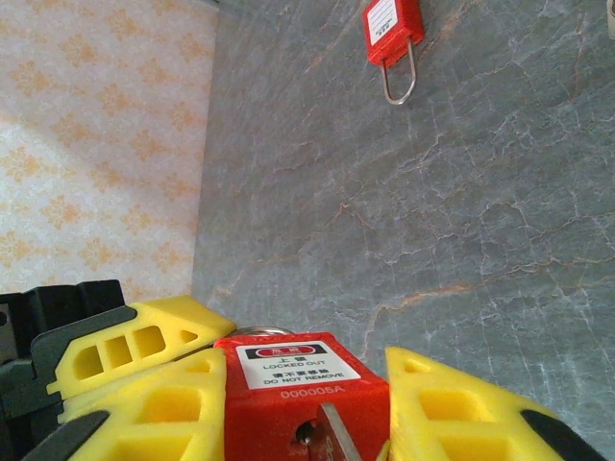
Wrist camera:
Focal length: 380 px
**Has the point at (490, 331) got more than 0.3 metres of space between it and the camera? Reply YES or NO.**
NO

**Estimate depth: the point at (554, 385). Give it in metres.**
0.171 metres

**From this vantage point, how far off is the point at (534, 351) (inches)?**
7.1 inches

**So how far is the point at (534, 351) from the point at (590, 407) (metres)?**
0.029 metres

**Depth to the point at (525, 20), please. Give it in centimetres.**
19.8 centimetres

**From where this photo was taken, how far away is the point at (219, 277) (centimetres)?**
56.4 centimetres

